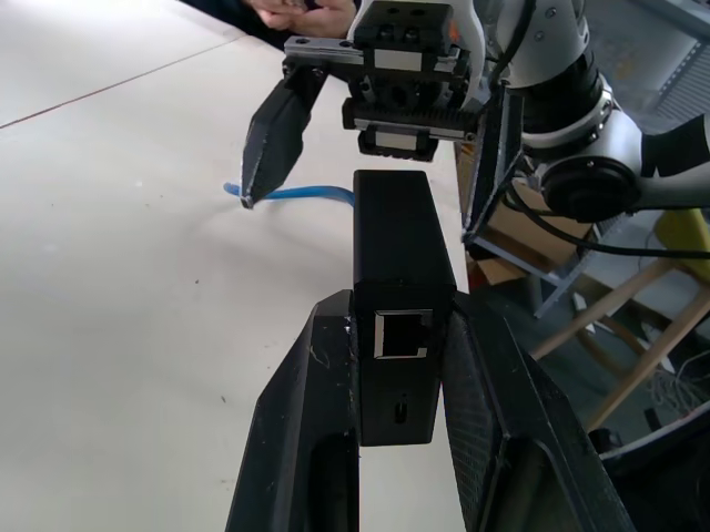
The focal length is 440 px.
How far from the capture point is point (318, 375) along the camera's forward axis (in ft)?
0.22

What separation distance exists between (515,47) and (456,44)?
0.09 m

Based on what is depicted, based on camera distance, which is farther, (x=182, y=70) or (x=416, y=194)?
(x=182, y=70)

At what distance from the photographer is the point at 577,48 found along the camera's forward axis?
24.0 centimetres

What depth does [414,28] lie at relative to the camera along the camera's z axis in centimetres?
15.9

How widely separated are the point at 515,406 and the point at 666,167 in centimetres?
32.1

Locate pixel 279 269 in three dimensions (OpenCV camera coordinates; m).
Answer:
(-0.053, 0.000, 0.302)

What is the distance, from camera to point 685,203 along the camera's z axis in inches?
11.94

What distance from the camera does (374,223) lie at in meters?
0.10

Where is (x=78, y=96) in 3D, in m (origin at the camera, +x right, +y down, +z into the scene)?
(-0.233, -0.146, 0.360)

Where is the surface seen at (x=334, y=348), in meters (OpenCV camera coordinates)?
(-0.004, 0.013, 0.073)

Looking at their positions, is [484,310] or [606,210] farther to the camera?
[606,210]

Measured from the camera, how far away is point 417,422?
0.10 meters

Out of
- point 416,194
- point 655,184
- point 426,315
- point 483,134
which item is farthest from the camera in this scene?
point 655,184

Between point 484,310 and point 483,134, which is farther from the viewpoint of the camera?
point 483,134

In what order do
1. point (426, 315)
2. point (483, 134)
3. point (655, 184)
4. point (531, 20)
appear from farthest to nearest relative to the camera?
point (655, 184) → point (531, 20) → point (483, 134) → point (426, 315)

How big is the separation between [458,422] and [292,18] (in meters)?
0.64

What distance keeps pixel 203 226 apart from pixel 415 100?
18.8 cm

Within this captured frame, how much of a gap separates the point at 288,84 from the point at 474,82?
0.07 m

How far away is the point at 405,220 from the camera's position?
0.11 meters

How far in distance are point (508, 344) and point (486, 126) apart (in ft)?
0.35

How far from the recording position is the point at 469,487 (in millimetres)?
70

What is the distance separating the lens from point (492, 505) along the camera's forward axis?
2.50 inches
